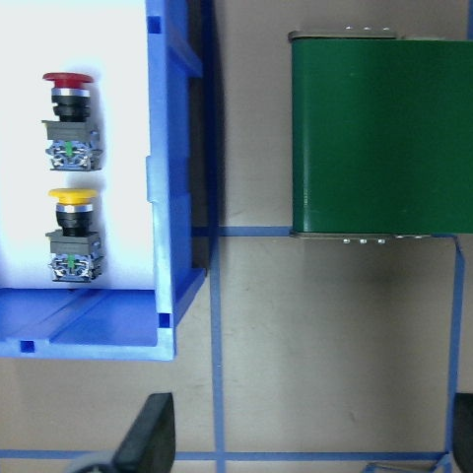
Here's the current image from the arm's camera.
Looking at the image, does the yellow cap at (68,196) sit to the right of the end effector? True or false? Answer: False
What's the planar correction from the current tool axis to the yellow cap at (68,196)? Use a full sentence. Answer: To center the yellow cap at (68,196) on the tool axis, the gripper moves 18.8 cm left and 6.7 cm up.
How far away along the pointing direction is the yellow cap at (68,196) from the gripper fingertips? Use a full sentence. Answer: Only counting the approach direction, the yellow cap at (68,196) is forward of the fingertip plane by 21.8 cm.
